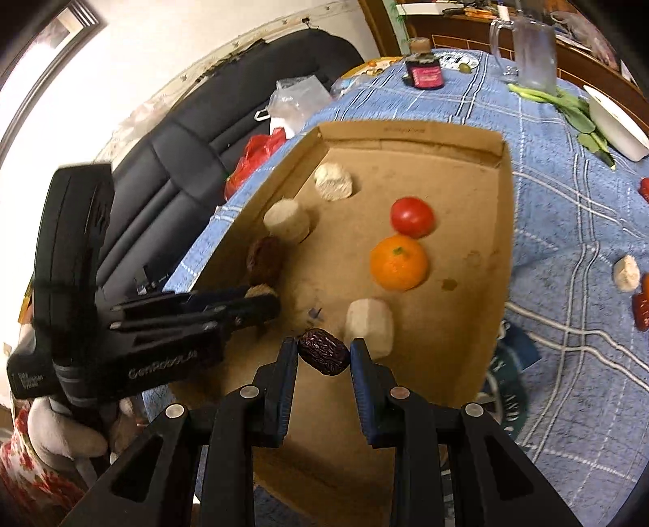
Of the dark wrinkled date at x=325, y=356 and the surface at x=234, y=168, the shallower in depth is the dark wrinkled date at x=325, y=356.
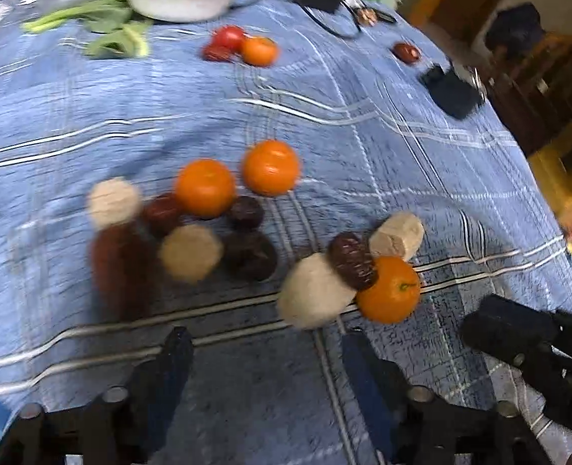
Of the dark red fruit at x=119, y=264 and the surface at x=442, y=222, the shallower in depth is the dark red fruit at x=119, y=264.
